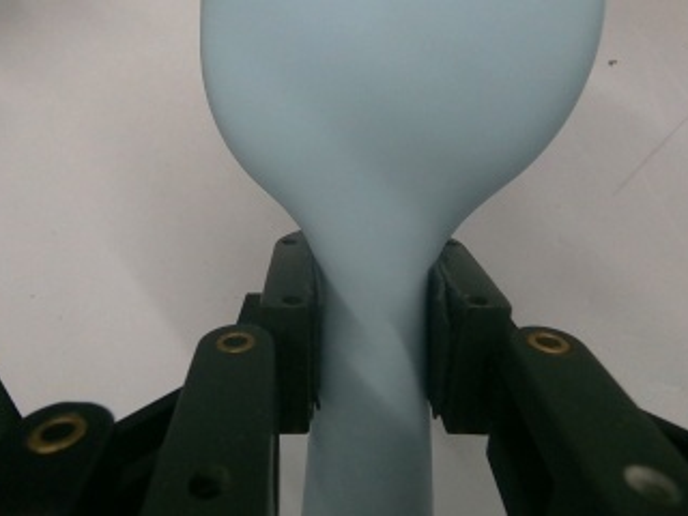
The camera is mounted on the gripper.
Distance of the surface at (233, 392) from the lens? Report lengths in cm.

5.9 cm.

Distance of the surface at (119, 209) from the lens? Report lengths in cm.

18.9 cm.

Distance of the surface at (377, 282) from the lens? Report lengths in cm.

8.2 cm.

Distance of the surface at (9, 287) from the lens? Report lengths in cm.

17.9 cm.

